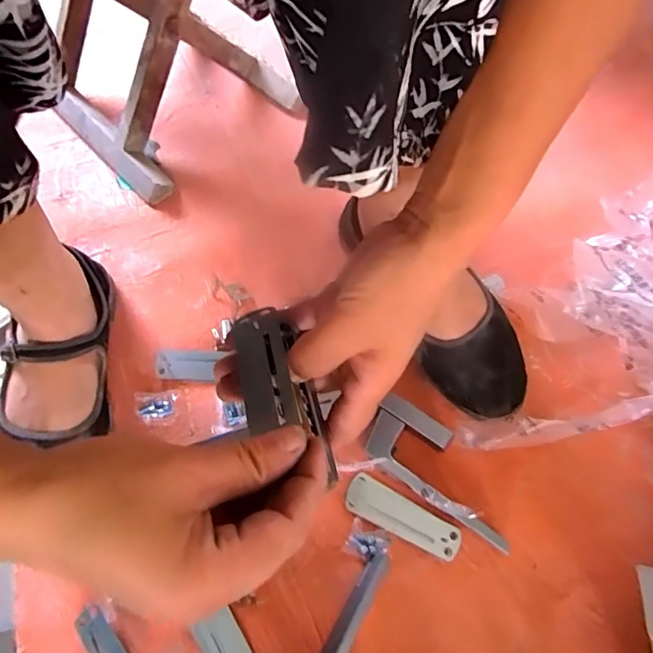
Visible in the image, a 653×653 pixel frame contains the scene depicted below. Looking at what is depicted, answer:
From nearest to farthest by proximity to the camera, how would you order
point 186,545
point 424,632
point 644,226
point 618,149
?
point 186,545 < point 424,632 < point 644,226 < point 618,149

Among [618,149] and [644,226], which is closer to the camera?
[644,226]

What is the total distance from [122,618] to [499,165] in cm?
41.3

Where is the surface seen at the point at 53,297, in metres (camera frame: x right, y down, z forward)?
(-0.206, -0.022, 0.371)

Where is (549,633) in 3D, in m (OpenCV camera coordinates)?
(0.168, 0.232, 0.371)

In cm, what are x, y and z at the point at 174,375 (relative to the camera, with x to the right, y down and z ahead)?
(-14.4, 4.7, 46.7)

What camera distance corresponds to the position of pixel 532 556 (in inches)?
15.54

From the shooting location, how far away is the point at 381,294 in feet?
0.80

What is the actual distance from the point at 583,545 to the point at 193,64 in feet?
2.38

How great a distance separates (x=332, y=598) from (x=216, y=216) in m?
0.40

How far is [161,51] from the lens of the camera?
0.52 metres

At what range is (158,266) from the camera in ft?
1.74

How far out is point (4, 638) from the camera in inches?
14.78

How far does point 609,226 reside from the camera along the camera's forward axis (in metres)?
0.49

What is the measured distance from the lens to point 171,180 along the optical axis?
58.0cm

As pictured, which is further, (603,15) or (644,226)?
(644,226)

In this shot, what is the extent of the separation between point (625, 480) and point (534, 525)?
9.3cm

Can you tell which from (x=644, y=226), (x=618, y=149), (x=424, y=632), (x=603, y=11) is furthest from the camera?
(x=618, y=149)

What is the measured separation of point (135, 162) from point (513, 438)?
493mm

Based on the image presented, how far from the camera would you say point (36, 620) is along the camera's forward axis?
384 millimetres

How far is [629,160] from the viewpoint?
543mm

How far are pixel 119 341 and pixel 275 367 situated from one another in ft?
0.95

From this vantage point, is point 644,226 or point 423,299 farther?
point 644,226
